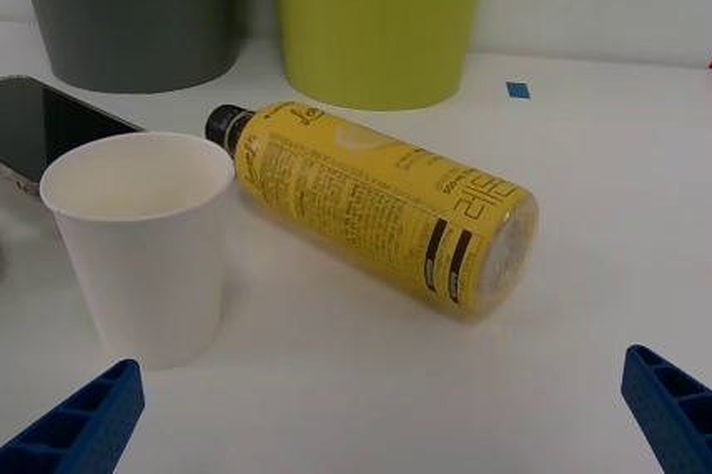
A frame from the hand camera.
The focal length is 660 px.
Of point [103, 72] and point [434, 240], point [434, 240] is higher.
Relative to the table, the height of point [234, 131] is 4.3 centimeters.
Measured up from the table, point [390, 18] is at 7.7 centimeters.
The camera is 21.2 centimeters above the table.
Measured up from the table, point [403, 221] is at 4.6 centimeters.
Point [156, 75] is 1.5 centimeters above the table.
